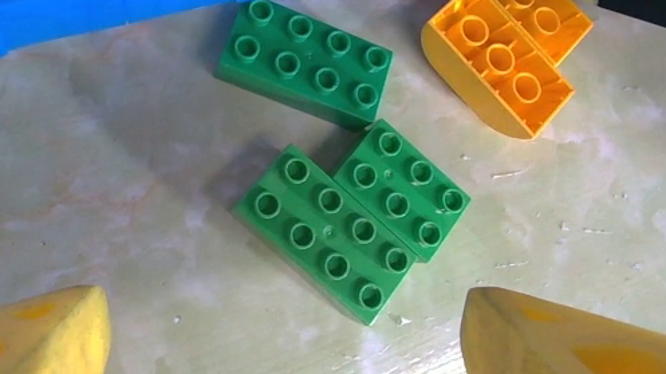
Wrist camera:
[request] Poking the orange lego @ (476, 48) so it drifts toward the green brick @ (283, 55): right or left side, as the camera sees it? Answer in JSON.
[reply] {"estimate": "right"}
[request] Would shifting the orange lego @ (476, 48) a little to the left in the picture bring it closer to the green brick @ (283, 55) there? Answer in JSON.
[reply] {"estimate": "yes"}
